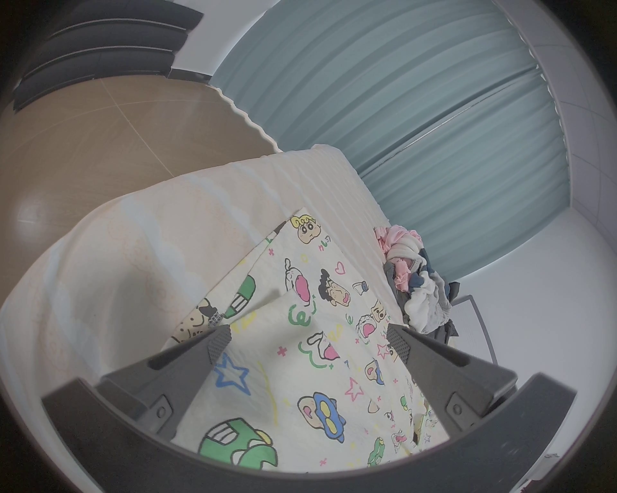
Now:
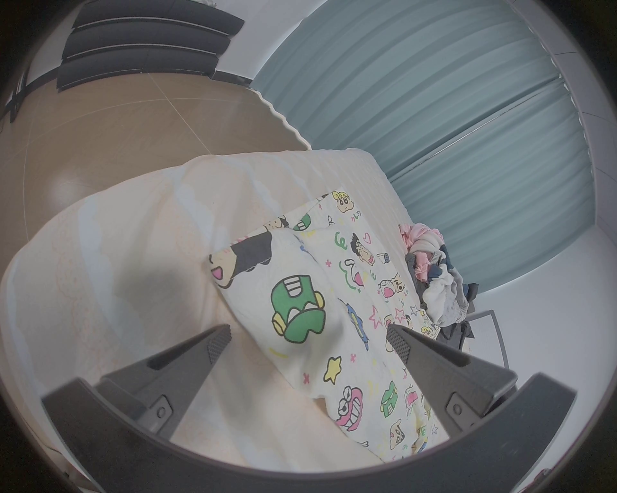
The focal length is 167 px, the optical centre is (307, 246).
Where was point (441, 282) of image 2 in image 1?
[423, 291]
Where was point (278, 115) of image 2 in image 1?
[239, 112]
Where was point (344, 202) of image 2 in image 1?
[308, 228]
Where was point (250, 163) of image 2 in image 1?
[159, 209]
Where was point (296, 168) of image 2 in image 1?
[236, 195]
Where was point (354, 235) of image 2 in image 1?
[323, 272]
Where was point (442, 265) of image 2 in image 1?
[424, 272]
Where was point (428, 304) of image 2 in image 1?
[411, 316]
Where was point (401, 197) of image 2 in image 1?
[373, 192]
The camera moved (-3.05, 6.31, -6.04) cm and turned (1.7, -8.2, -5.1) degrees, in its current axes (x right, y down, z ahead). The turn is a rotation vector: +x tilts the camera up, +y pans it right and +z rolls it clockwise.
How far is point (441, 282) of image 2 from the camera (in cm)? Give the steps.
Same point in image 1: (423, 291)
Lens distortion: too large to triangulate
Estimated depth ≈ 40.4 cm
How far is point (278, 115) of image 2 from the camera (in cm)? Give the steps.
Same point in image 1: (239, 112)
Lens distortion: too large to triangulate
Estimated depth ≈ 137.1 cm
